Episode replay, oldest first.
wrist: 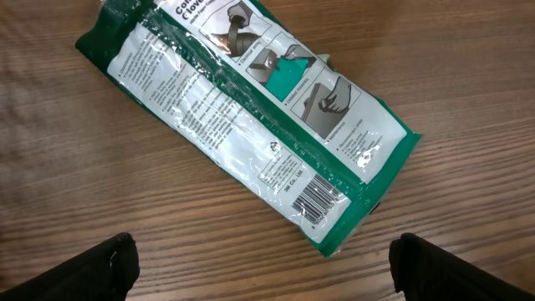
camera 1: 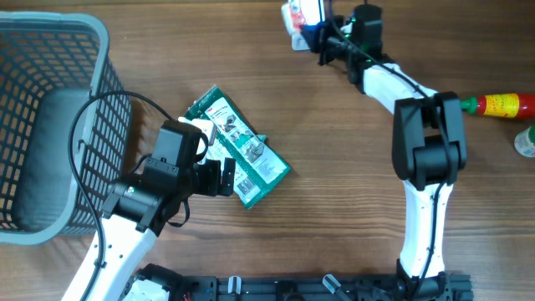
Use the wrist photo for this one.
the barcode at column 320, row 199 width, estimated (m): 0.034
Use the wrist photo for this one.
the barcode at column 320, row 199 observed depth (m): 0.232
